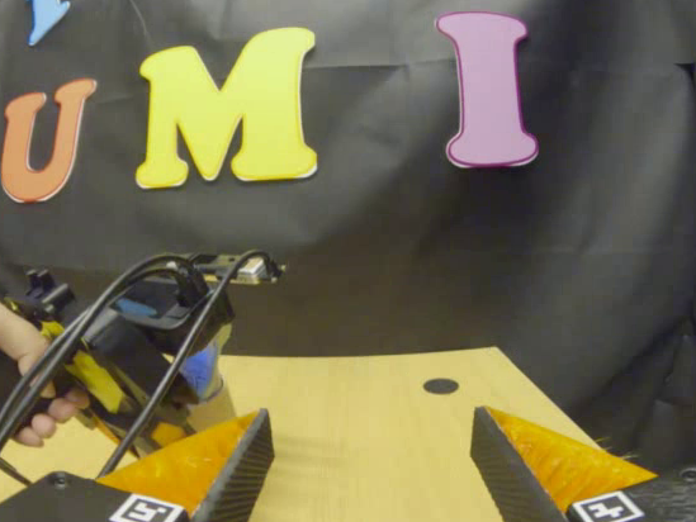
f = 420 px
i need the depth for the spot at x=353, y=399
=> 57.6 centimeters, roughly.
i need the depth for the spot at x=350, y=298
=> 71.4 centimeters, roughly.
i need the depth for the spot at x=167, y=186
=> 71.4 centimeters, roughly.
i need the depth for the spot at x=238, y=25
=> 65.6 centimeters, roughly.
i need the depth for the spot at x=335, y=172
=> 66.4 centimeters, roughly.
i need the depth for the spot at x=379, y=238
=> 67.9 centimeters, roughly.
